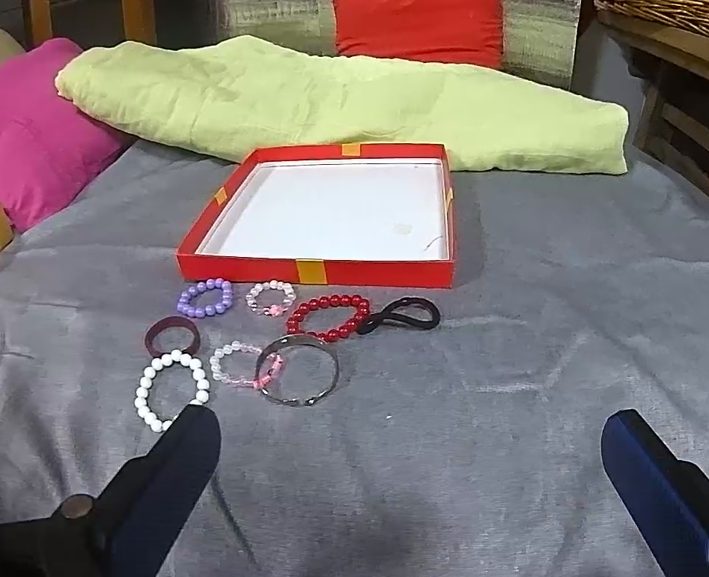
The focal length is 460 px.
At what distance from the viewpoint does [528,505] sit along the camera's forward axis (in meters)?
0.251

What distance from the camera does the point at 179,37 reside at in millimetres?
1053

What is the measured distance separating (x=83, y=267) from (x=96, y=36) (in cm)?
86.7

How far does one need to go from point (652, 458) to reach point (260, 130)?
0.622 m

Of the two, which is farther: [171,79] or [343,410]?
[171,79]

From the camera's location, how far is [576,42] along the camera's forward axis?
96.6 centimetres

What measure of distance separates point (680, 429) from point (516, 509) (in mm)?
144

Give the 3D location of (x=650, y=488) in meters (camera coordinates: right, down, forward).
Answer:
(0.060, 0.043, 0.074)

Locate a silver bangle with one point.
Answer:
[299,370]

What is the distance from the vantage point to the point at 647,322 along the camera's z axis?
35.5 centimetres

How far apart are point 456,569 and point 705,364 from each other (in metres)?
0.277

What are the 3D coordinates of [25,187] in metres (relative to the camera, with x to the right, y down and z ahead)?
(-0.502, -0.144, 0.554)

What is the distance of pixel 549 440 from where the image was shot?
28.1 cm

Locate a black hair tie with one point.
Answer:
[404,316]

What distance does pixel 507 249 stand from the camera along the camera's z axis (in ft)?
1.485

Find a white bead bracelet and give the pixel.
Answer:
(172, 391)

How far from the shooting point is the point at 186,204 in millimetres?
569

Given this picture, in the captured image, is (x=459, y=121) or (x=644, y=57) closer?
(x=459, y=121)

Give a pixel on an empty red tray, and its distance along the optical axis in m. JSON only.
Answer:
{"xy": [316, 271], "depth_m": 0.410}

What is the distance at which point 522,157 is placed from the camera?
582mm

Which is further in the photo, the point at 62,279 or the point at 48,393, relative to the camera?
the point at 62,279
